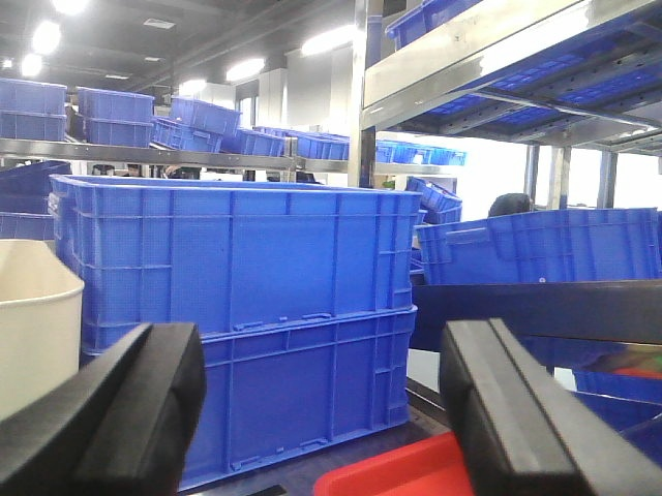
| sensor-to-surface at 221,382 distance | 21.8 in |
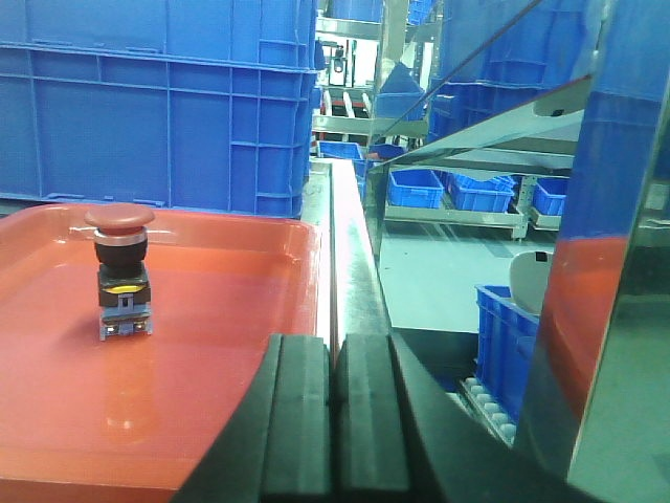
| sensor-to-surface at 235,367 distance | 11.5 in |
